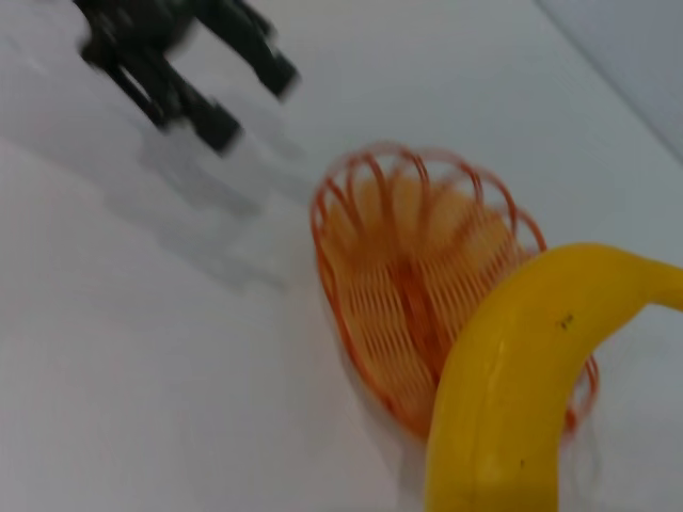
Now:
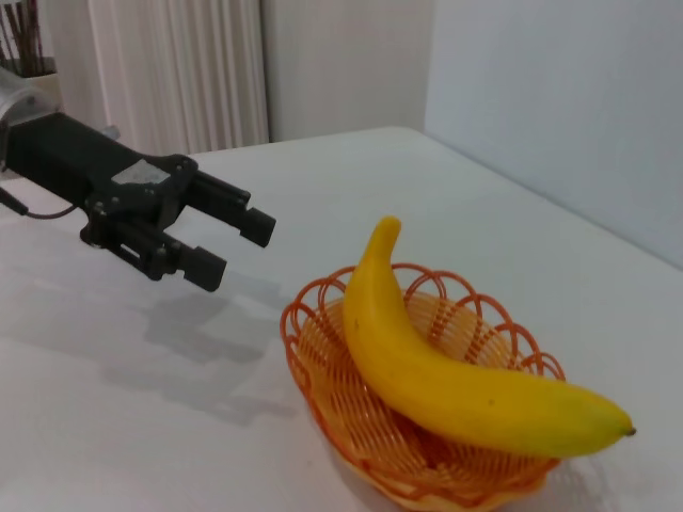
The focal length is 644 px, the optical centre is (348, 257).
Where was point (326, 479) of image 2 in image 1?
[333, 377]
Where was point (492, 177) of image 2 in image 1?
[544, 30]
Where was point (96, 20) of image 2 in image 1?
out of view
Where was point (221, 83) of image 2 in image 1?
out of view
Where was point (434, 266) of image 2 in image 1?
[467, 141]
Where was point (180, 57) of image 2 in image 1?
out of view
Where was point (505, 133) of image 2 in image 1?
out of view
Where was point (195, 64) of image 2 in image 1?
out of view
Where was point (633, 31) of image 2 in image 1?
out of view
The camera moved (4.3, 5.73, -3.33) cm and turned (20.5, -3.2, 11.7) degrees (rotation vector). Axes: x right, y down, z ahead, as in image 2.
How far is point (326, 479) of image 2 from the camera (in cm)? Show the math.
In image 1: (333, 377)
Lens distortion: small
Without the rotation = (333, 377) rotated by (-20.5, 3.2, -11.7) degrees = (424, 640)
Shift in y = 640 - 479 = 161 px
Pixels from centre = 640 - 257 = 383 px
Depth = (focal length * move down - pixels from centre * move ahead) / shift = (644 * 5.73 - 383 * (-3.33)) / 161 = (3690.12 - (-1275.39)) / 161 = 4965.51 / 161 = 30.8 cm
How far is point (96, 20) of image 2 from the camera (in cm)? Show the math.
In image 1: out of view, so can't triangulate
Depth by eye ≈ 156.5 cm
